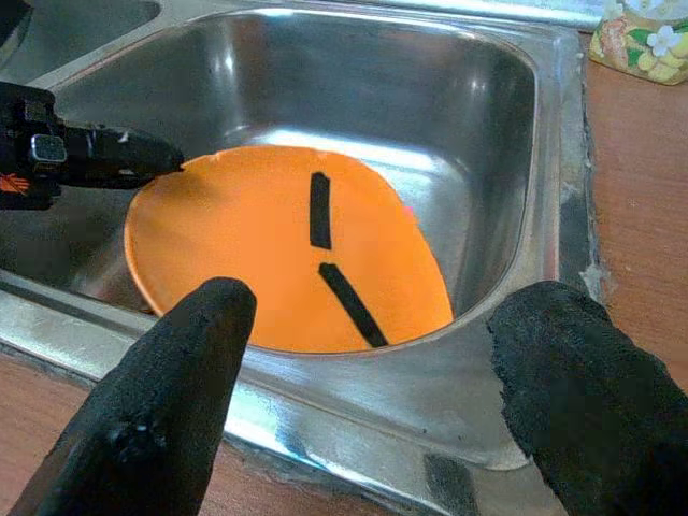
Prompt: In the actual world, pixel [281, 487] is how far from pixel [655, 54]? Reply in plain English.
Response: The Euclidean distance from pixel [281, 487] to pixel [655, 54] measures 38.2 cm.

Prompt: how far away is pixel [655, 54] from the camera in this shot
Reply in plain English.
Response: From the look of it, pixel [655, 54] is 31.9 cm from the camera.

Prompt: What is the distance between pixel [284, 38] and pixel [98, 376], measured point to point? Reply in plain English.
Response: Measured point to point, pixel [284, 38] and pixel [98, 376] are 40.7 cm apart.

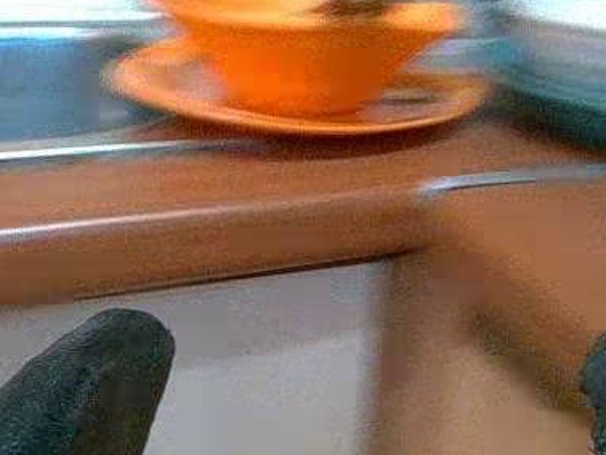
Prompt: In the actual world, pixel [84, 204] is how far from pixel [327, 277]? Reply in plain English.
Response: The Euclidean distance from pixel [84, 204] to pixel [327, 277] measures 12.6 cm.

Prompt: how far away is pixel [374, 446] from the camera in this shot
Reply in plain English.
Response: From the look of it, pixel [374, 446] is 42.1 cm from the camera.

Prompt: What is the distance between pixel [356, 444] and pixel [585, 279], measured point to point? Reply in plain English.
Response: Measured point to point, pixel [356, 444] and pixel [585, 279] are 21.9 cm apart.

